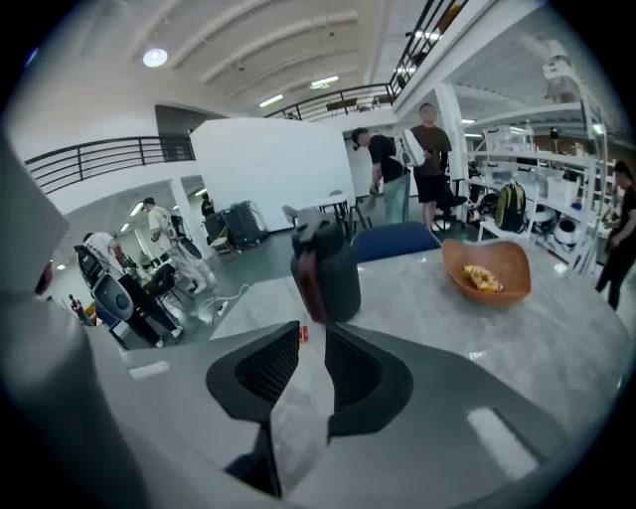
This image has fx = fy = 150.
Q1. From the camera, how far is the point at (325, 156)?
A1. 273 cm

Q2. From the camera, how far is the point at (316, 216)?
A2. 163 cm

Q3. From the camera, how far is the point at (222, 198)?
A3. 348 cm

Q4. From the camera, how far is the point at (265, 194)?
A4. 328 cm

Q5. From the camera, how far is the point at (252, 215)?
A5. 325 cm

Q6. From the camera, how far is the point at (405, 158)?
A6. 124 cm

